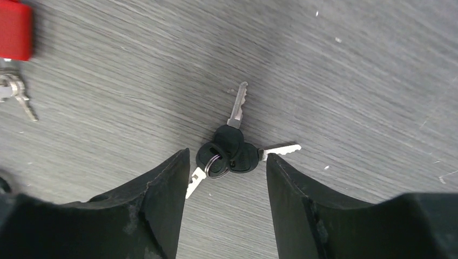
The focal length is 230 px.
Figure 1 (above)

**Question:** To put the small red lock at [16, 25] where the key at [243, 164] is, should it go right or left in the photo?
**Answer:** right

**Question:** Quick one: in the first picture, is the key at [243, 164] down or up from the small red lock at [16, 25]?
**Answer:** down

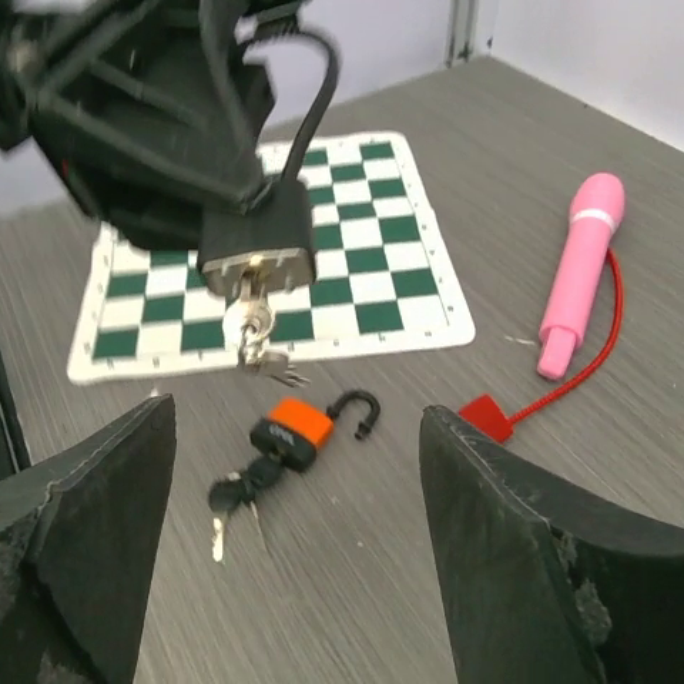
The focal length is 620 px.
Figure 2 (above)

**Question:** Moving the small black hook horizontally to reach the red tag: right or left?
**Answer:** right

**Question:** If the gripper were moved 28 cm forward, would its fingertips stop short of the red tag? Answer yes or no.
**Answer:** No.

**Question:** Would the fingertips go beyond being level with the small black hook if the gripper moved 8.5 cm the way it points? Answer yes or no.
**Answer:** No.

